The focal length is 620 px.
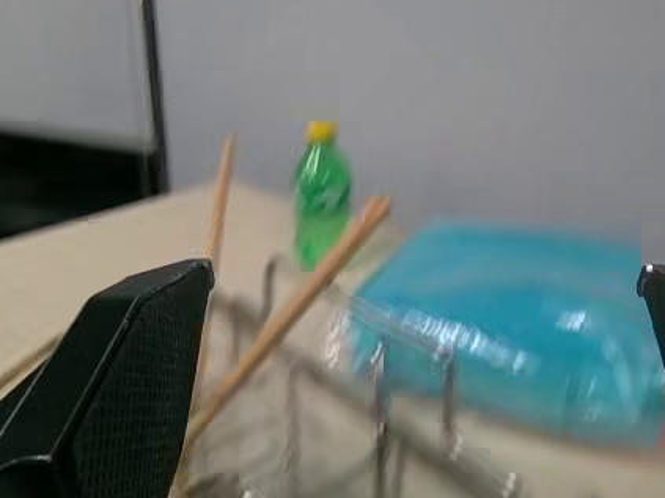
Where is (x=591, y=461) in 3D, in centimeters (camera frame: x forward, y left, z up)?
(40.1, -16.9, -13.8)

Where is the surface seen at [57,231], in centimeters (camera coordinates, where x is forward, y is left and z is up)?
(81.4, 36.2, 2.3)

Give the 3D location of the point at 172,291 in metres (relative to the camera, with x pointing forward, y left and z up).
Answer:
(0.084, 0.022, -0.006)

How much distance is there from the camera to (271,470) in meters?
0.377

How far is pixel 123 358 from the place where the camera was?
0.223 feet

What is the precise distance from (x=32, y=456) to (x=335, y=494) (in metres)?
0.330

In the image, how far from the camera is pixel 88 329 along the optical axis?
2.81 inches

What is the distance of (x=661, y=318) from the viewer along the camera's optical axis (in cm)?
9.5

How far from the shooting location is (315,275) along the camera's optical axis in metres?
0.216

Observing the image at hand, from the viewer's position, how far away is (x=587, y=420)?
0.392 m

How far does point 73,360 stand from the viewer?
67mm

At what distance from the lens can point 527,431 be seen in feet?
1.377

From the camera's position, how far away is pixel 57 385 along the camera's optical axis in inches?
2.51
